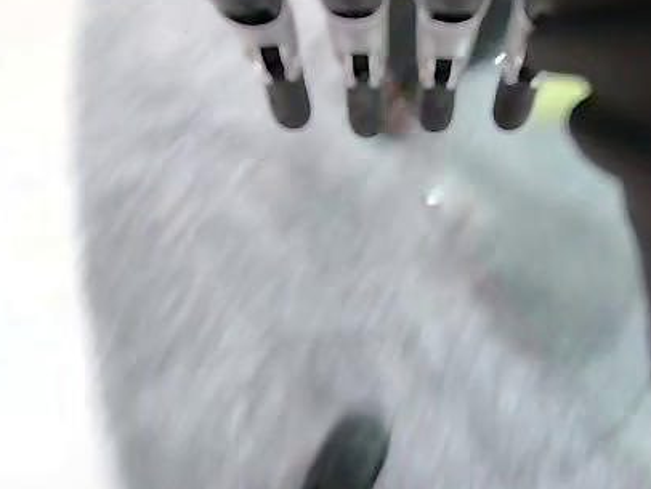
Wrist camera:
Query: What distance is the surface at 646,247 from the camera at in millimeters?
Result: 77mm
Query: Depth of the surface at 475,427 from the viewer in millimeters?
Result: 595mm
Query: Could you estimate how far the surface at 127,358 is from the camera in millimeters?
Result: 636mm
